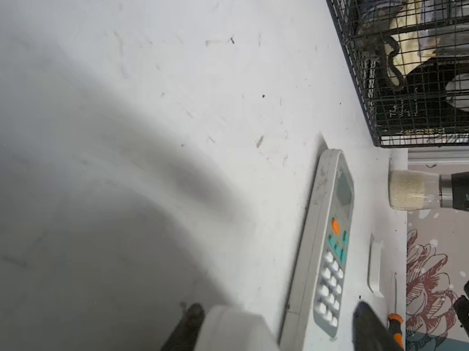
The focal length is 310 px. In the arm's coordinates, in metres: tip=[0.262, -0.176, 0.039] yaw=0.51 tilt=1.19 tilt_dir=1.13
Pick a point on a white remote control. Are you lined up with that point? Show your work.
White remote control: pixel (313, 317)
Going straight down, the gripper lands at: (192, 300)
Offset right in the picture: about 0.074 m
Offset up in the picture: about -0.029 m
Picture right, in the arm's axes = (cos(yaw), sin(yaw)) = (cos(0.51), sin(0.51)) = (0.873, 0.488)
Picture up, in the arm's axes = (-sin(yaw), cos(yaw)) = (-0.488, 0.873)
Move = offset right * picture right + offset up * picture up = 0.074 * (0.873, 0.488) + (-0.029) * (-0.488, 0.873) = (0.079, 0.011) m
Target = tip + move = (0.262, -0.176) + (0.079, 0.011) = (0.341, -0.165) m
Length of the move = sqrt(0.079^2 + 0.011^2) = 0.080 m
Lined up (within 0.02 m)? 0.080 >= 0.02, so no
